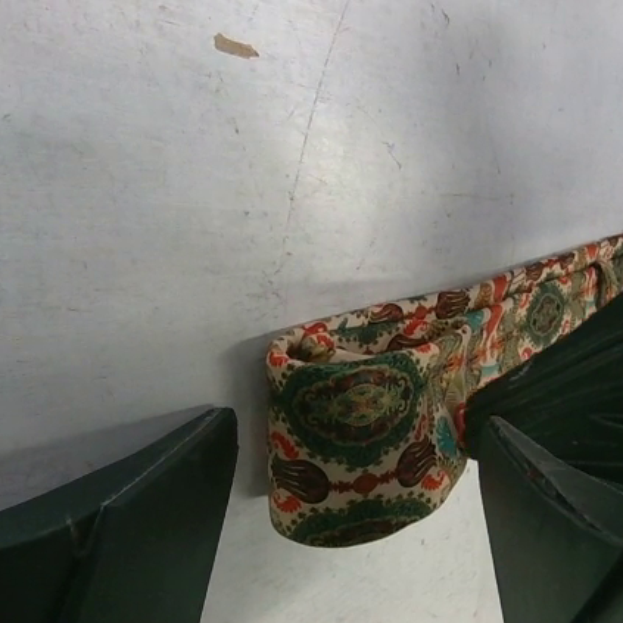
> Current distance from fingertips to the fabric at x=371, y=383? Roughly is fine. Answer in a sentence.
The fabric is located 2 cm from the end effector's fingertips.
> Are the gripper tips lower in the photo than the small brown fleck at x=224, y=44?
Yes.
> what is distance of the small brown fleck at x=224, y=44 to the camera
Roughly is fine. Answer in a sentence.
The depth of the small brown fleck at x=224, y=44 is 13 cm.
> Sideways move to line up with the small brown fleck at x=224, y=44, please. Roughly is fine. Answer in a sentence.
To be in line with the small brown fleck at x=224, y=44, the fingertips should slide 3 cm to the left.
